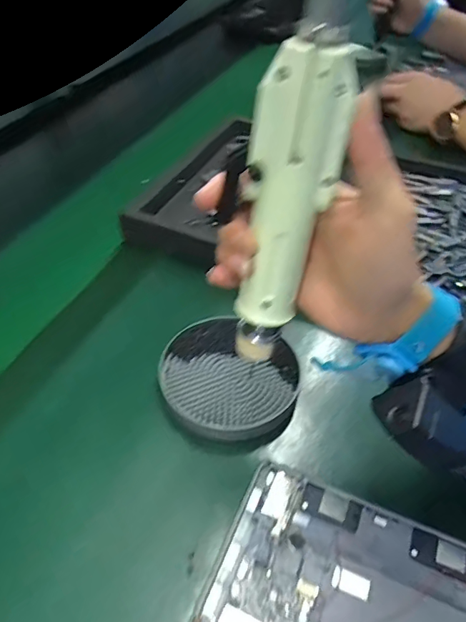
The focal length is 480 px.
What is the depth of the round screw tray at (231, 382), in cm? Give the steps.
Edges: (157, 379), (300, 379)
True span across the line of sight ≈ 11.7 cm
Span in the image = 300 - 157 = 143 px
Distance from the camera = focal length × true span / span in the image = 480 × 11.7 / 143 = 39.3 cm
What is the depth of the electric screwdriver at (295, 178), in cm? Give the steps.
Edges: (323, 25), (243, 322)
True span across the line of sight ≈ 16.0 cm
Span in the image = √((323 - 243)² + (322 - 25)²) = 308 px
Distance from the camera = focal length × true span / span in the image = 480 × 16.0 / 308 = 24.9 cm
